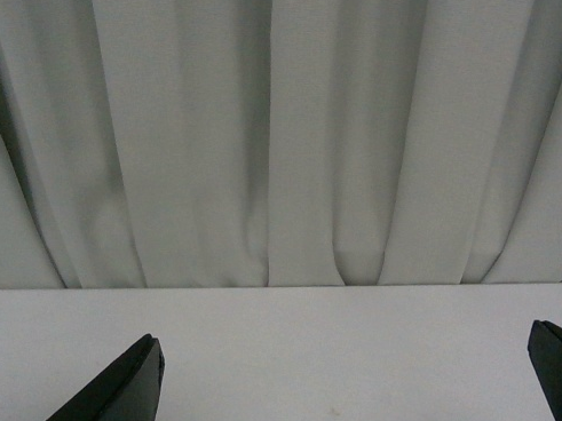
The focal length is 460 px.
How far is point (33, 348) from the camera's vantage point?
0.46 m

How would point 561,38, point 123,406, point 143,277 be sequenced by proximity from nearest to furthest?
1. point 123,406
2. point 561,38
3. point 143,277

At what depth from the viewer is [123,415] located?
0.267 ft

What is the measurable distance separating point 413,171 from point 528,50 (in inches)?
5.32

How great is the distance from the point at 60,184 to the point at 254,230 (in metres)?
0.20

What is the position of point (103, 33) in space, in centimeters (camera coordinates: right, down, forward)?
(-14.2, -14.2, 37.4)

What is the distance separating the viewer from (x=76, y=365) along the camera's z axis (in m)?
0.44

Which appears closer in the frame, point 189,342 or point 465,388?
point 465,388

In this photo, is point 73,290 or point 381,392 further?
point 73,290

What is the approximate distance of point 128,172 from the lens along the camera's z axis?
44.3 centimetres

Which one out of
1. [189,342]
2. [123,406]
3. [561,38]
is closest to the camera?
[123,406]

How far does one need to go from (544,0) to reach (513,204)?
193 millimetres

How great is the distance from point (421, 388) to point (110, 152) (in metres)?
0.37

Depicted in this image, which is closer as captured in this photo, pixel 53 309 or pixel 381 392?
pixel 381 392

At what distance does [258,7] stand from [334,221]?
21.6 centimetres

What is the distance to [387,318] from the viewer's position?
49.1cm

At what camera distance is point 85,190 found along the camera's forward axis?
46.9 cm

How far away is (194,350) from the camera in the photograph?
17.96 inches

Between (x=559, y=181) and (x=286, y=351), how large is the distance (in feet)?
1.03

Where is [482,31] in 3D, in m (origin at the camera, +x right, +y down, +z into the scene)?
(0.156, -0.139, 0.356)

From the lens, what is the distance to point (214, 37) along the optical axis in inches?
14.96

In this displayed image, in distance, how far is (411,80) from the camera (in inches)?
15.97

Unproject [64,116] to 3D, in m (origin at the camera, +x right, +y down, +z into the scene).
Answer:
(-0.198, -0.086, 0.425)
